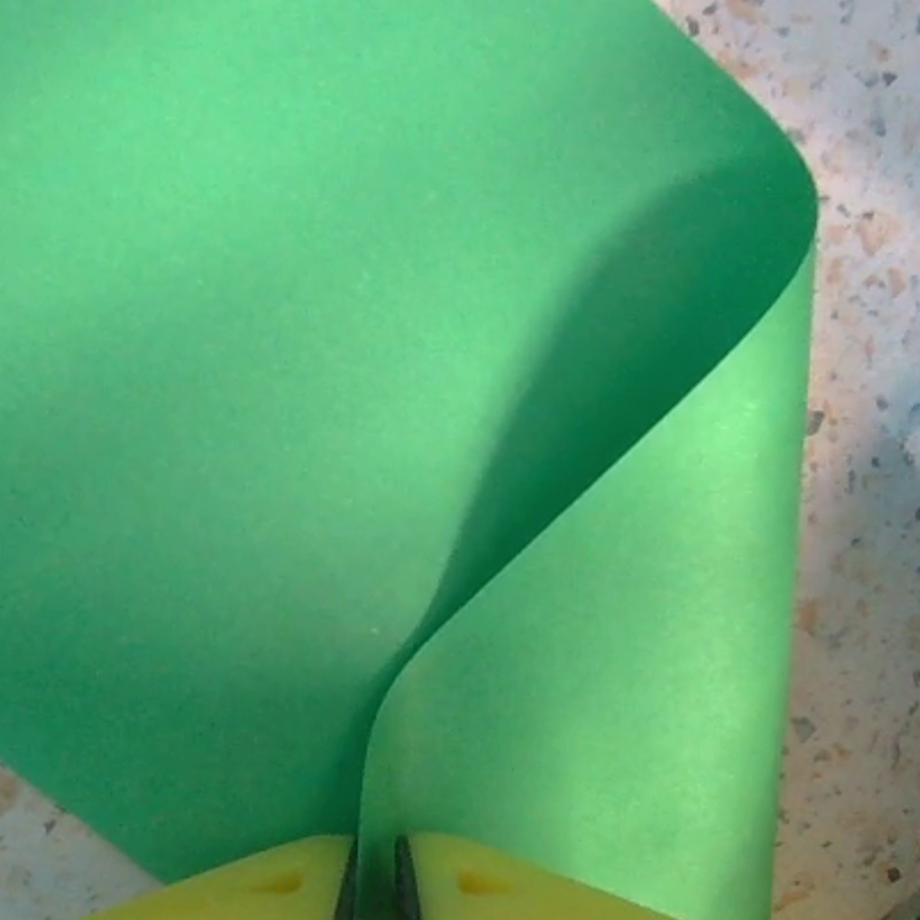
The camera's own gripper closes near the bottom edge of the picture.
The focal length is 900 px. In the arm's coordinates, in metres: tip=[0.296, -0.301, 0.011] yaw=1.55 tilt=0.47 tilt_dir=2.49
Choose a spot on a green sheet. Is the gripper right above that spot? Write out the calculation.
Green sheet: pixel (271, 398)
Spot straight below the gripper: (379, 875)
Error right in the picture ≈ -0.011 m
Error up in the picture ≈ 0.049 m
Picture right, in the arm's axes = (cos(yaw), sin(yaw)) = (cos(1.55), sin(1.55)) = (0.021, 1.000)
Picture up, in the arm's axes = (-sin(yaw), cos(yaw)) = (-1.000, 0.021)
Move = error right × picture right + error up × picture up = -0.011 × (0.021, 1.000) + 0.049 × (-1.000, 0.021) = (-0.049, -0.010) m
New position = tip + move = (0.296, -0.301) + (-0.049, -0.010) = (0.247, -0.311) m
Distance to move = √((-0.049)² + (-0.010)²) = 0.050 m
Lined up (within 0.02 m)? 0.050 ≥ 0.02, so no
